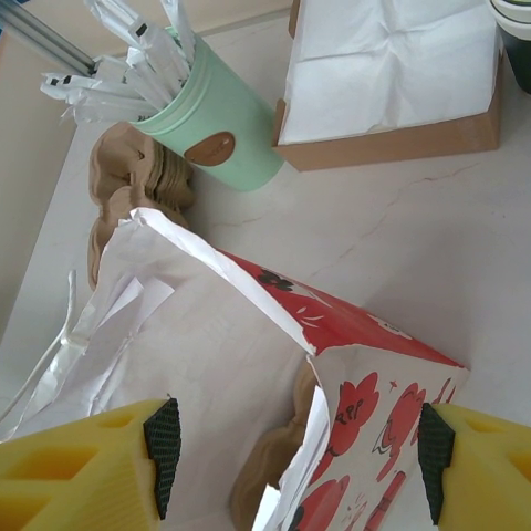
<question>Which direction, left or right, must x grow across the image so that the mint green cup gets a larger x than the brown cardboard carrier?</question>
<answer>left</answer>
<question>An arrow drawn on the photo from the brown cardboard carrier to the mint green cup points which way horizontally, left or right?</question>
<answer>left</answer>
